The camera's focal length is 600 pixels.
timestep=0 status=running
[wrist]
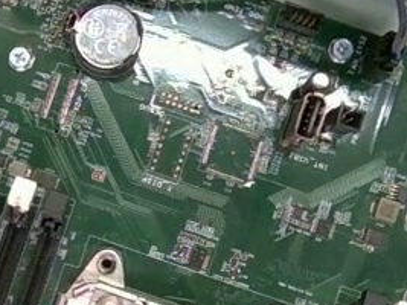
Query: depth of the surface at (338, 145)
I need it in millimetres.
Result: 198 millimeters.
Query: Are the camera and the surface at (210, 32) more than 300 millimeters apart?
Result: No.
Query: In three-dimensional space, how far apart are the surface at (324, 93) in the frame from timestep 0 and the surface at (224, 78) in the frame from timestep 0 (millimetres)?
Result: 31 millimeters.
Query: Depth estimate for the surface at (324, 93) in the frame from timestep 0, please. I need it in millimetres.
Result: 198 millimeters.
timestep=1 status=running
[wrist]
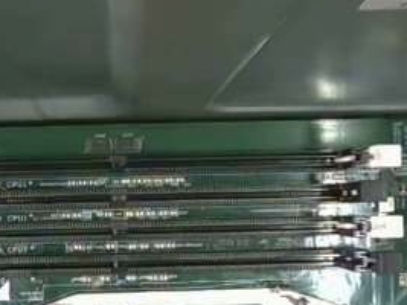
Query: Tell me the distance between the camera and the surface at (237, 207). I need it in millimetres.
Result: 192 millimeters.
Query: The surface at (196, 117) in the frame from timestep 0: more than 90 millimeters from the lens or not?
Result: Yes.
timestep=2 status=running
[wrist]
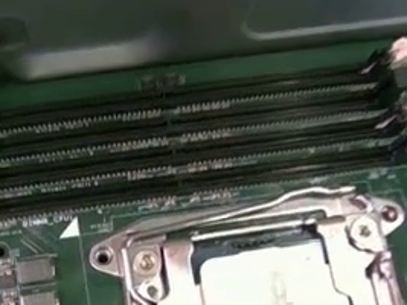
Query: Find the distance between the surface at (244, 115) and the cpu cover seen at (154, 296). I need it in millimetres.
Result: 68 millimeters.
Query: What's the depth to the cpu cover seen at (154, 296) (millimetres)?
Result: 180 millimeters.
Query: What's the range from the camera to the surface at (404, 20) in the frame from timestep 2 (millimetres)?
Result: 223 millimeters.
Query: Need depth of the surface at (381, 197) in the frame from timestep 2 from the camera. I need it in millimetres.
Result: 208 millimeters.
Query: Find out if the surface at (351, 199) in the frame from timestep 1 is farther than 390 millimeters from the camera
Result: No.
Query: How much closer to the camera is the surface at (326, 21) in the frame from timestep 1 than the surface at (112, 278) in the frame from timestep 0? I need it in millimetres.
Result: 75 millimeters.
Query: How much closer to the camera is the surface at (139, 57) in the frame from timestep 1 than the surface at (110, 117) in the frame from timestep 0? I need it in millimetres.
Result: 66 millimeters.
